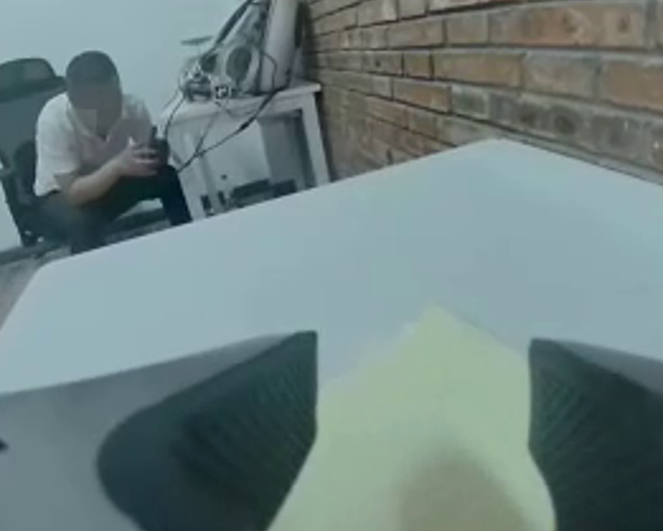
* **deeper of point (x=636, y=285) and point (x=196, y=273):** Point (x=196, y=273).
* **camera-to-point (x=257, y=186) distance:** 2399 mm.
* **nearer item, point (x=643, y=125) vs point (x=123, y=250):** Point (x=643, y=125).
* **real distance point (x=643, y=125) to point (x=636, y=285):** 189 mm.
